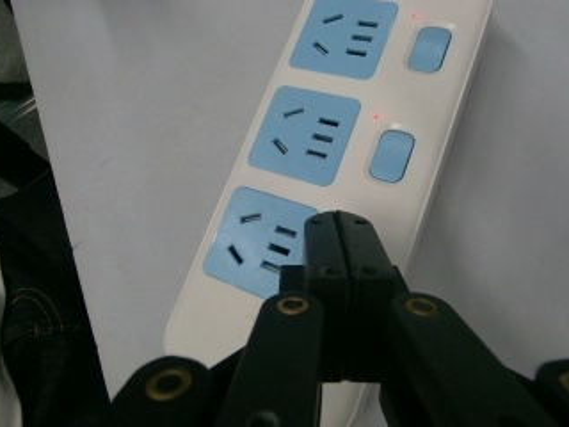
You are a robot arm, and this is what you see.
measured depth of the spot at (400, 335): 6.3 centimeters
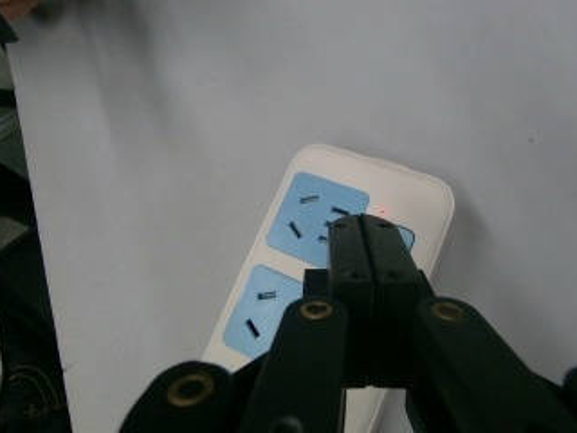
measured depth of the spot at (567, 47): 17.0 centimeters
